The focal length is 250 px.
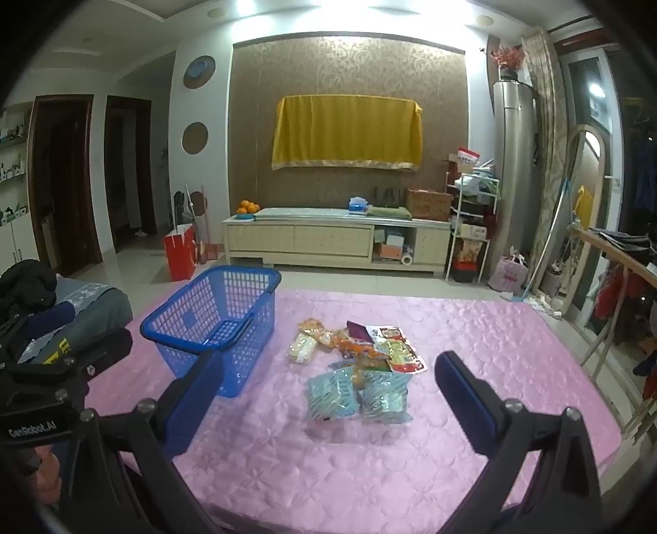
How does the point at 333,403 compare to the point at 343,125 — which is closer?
the point at 333,403

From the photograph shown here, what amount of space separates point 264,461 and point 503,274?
1.898 metres

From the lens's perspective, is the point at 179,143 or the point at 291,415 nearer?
the point at 291,415

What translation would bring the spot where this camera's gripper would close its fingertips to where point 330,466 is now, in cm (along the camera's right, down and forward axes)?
(0.0, 20.7, 13.2)

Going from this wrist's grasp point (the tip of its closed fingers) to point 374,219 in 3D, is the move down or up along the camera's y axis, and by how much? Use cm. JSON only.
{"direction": "up", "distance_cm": 44.7}

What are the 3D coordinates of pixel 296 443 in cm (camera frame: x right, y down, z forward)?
(-4.6, 22.7, 29.2)

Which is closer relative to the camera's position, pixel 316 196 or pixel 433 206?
pixel 433 206

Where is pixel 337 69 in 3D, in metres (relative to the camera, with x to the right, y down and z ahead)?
(0.061, -1.685, 1.507)

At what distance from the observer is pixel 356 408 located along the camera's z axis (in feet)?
1.044

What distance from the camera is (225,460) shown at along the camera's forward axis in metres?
0.250

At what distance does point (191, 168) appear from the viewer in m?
1.891

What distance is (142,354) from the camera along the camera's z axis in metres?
0.411

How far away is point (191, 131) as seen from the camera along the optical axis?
174.6 cm

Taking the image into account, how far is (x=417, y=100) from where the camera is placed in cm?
155.8

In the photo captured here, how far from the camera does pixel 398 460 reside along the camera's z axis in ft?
0.868

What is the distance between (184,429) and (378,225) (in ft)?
5.880

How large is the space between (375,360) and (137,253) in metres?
2.960

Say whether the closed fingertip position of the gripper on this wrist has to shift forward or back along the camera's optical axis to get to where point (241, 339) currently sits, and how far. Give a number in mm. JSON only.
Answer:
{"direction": "forward", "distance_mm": 198}

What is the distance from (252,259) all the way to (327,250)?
628 mm

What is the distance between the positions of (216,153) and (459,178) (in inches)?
78.61

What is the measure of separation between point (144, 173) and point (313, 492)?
3983mm

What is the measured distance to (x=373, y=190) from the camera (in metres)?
1.902

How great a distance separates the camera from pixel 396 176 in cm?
185.9

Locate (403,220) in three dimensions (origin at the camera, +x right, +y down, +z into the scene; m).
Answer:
(0.516, -0.410, 1.681)

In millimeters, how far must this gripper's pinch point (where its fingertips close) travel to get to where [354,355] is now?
323

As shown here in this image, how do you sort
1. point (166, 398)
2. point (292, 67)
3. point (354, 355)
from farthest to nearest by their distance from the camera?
point (292, 67) → point (354, 355) → point (166, 398)

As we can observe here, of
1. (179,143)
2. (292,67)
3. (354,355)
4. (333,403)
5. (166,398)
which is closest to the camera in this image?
(166,398)
